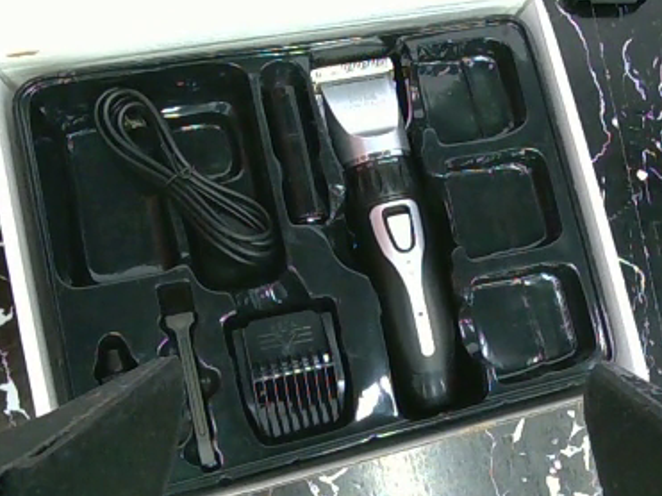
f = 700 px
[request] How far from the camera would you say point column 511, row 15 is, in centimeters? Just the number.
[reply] 36.1
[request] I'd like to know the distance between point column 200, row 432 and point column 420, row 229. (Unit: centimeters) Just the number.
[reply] 13.8
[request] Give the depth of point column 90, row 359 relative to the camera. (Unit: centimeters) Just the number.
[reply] 30.6
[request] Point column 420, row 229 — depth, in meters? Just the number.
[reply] 0.336
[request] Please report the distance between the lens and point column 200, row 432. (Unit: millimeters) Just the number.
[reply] 305
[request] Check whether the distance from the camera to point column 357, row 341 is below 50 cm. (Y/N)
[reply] Y
